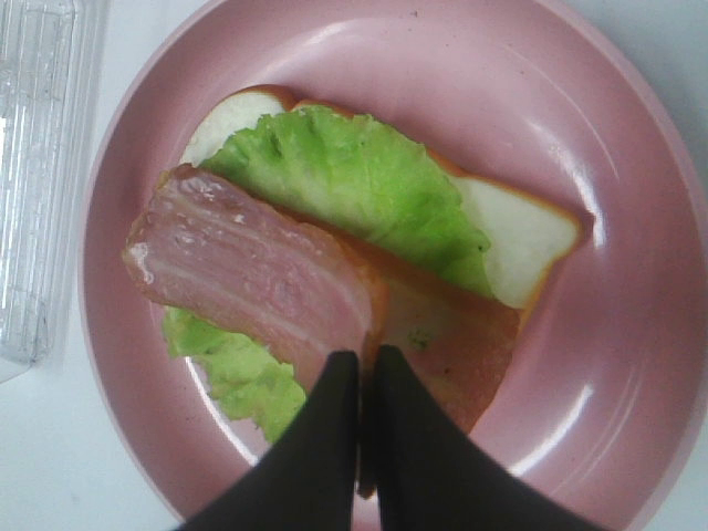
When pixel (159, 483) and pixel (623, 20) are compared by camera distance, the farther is pixel (159, 483).
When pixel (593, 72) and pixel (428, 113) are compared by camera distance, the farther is pixel (428, 113).
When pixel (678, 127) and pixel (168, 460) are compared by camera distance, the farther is pixel (168, 460).
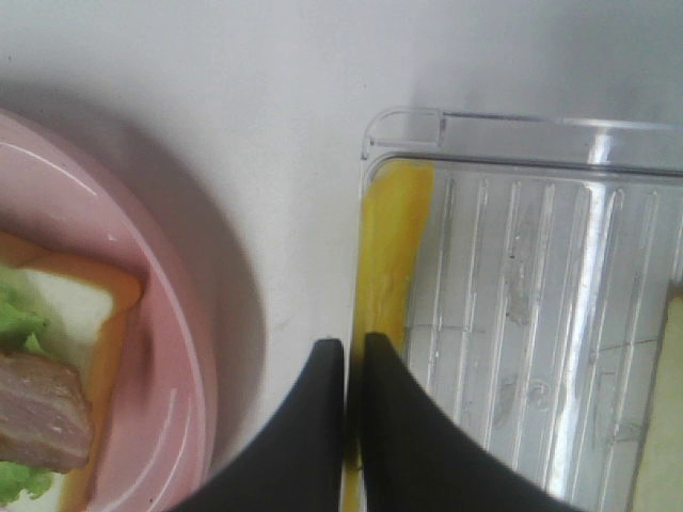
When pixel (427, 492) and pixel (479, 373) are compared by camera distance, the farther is pixel (479, 373).
